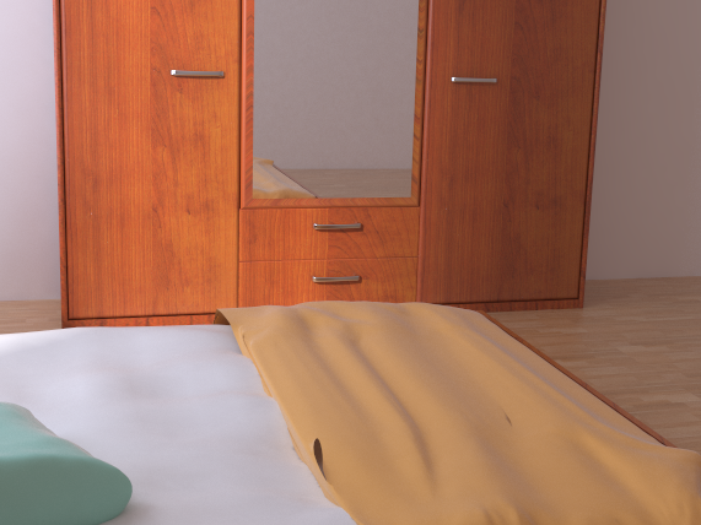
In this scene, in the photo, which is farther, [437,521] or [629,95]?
[629,95]

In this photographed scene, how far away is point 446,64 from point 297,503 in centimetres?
250

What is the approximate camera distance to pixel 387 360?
2.51m

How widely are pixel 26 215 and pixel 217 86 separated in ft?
3.15

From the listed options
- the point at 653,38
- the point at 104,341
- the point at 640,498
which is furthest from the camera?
the point at 653,38

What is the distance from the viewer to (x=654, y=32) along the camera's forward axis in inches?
185

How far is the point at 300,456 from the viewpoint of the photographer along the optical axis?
2.07 m

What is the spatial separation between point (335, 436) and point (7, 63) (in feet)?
8.52

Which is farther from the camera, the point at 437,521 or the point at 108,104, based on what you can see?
the point at 108,104

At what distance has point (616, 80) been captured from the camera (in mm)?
4695

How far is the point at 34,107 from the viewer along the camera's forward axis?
4121 mm

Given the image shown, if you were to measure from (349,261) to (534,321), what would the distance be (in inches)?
29.5

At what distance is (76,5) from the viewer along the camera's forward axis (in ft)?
12.0

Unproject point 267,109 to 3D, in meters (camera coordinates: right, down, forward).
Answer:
(-0.29, -0.54, 3.87)

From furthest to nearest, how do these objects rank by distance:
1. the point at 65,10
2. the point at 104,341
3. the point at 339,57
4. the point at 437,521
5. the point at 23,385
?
1. the point at 339,57
2. the point at 65,10
3. the point at 104,341
4. the point at 23,385
5. the point at 437,521

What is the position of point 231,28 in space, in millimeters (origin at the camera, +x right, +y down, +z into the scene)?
(-410, -808, 3784)

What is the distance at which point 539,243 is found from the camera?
426 centimetres

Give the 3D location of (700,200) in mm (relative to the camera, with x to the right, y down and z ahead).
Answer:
(1608, -285, 4932)

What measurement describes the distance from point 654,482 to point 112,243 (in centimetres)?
243

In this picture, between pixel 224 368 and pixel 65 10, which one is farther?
pixel 65 10

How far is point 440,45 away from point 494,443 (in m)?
2.24

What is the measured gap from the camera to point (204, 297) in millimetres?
3967

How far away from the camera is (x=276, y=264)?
13.2 feet
